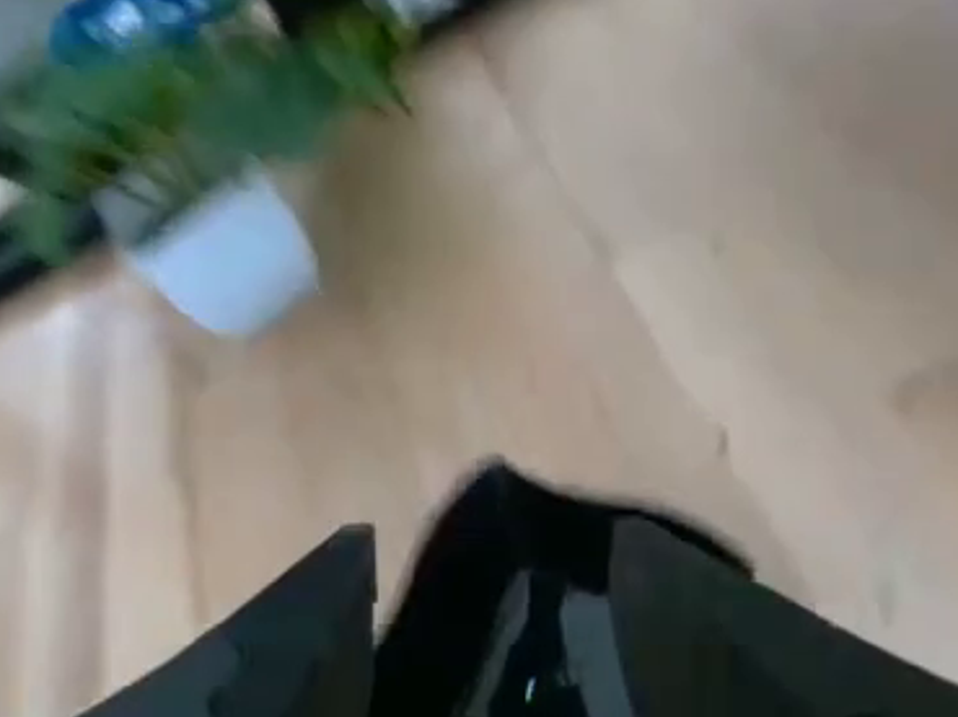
Question: Measure the gap from the fingertips to the white pot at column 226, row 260. (in centimetres) Return JSON.
Answer: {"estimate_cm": 26.5}

Question: Lateral offset, tool tip to the potted plant (centimetres)? Return JSON. Count left as positive.
Answer: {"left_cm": 10.3}

Question: How far ahead of the fingertips, in the direction they point, is the potted plant (centimetres)? Return JSON.
Answer: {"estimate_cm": 22.9}

